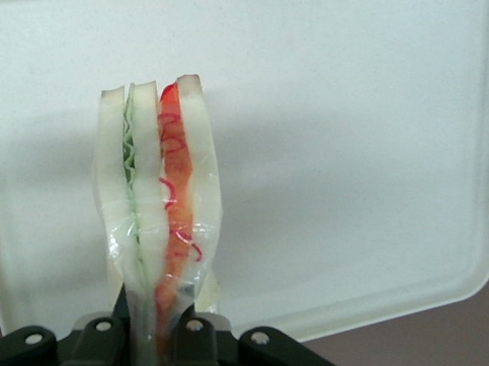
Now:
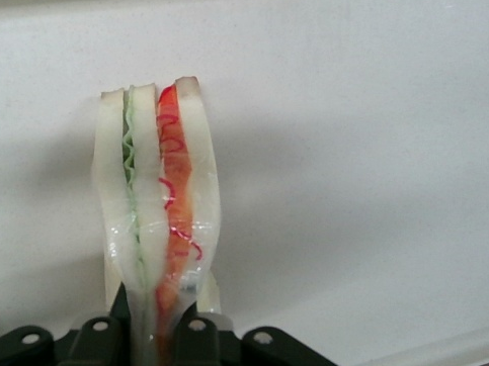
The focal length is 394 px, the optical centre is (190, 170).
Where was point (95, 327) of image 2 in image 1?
on the gripper
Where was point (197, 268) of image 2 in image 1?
moved
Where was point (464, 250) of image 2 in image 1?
[419, 207]
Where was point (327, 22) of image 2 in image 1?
[299, 6]
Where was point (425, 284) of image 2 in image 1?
[385, 236]
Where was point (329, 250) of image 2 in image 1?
[300, 203]
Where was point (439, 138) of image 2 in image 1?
[398, 108]
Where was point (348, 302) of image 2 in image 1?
[317, 249]
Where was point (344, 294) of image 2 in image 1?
[313, 242]
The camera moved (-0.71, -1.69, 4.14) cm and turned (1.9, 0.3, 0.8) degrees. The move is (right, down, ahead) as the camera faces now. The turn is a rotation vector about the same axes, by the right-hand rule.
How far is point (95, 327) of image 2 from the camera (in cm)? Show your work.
In image 1: it moves with the camera, so can't triangulate
Estimated depth ≈ 11.7 cm
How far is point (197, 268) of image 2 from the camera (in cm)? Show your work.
In image 1: it moved, so can't triangulate
Estimated depth ≈ 13.9 cm
